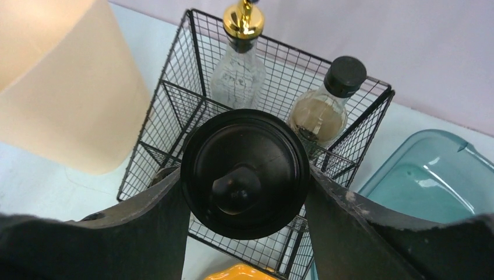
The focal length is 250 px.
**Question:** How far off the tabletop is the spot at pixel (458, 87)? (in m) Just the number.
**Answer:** 0.095

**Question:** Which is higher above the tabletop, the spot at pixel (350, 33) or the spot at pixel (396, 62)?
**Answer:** spot at pixel (350, 33)

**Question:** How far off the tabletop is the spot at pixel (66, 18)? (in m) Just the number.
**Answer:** 0.154

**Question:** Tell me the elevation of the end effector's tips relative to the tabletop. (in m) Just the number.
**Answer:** 0.312

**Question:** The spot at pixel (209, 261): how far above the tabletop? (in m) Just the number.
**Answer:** 0.000

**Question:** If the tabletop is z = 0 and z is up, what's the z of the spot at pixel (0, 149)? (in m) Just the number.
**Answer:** 0.000

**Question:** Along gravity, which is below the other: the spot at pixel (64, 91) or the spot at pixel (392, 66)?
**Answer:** spot at pixel (392, 66)

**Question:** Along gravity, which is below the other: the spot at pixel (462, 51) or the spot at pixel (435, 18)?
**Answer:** spot at pixel (462, 51)

